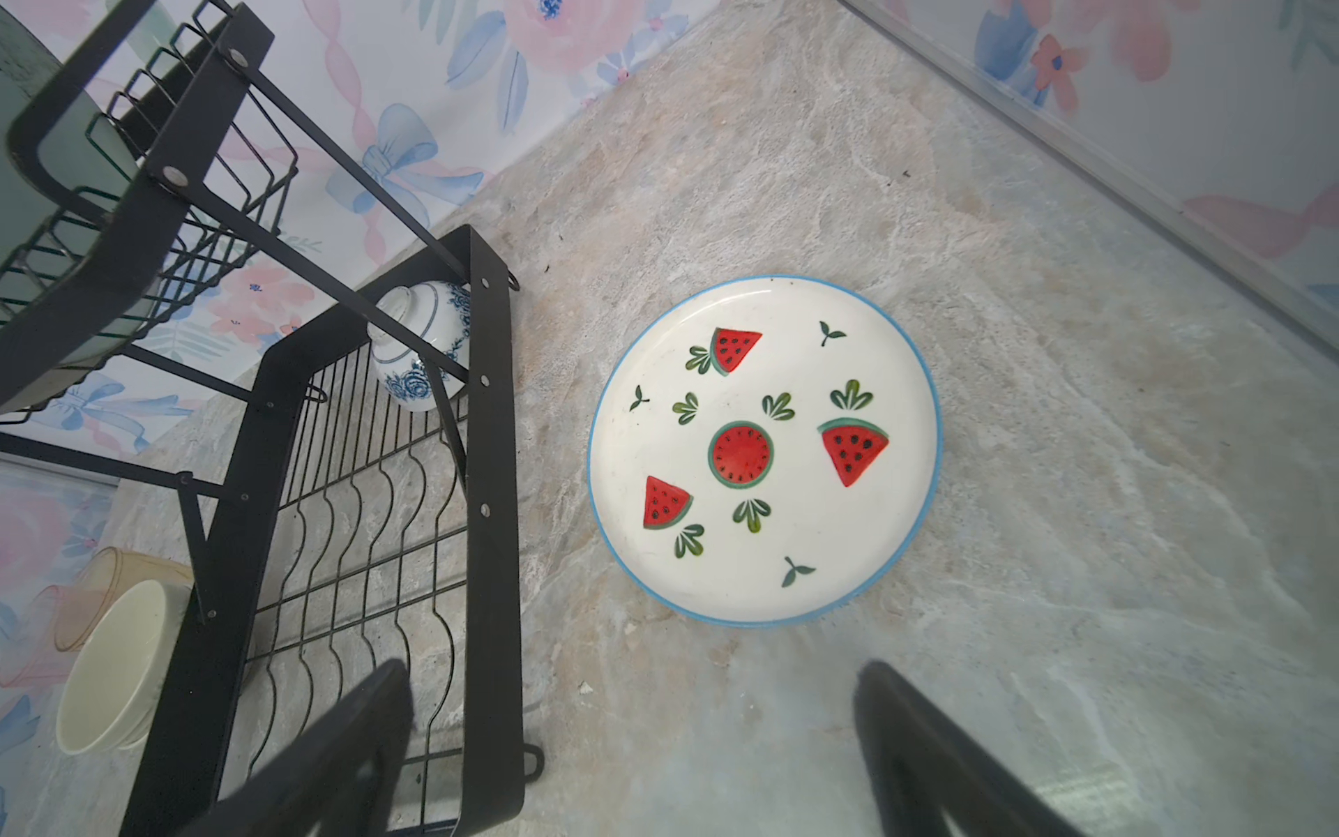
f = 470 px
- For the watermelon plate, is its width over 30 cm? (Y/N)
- N
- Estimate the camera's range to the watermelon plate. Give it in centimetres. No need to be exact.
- It's roughly 28 cm from the lens.
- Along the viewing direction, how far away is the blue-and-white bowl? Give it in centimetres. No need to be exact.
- Roughly 38 cm.
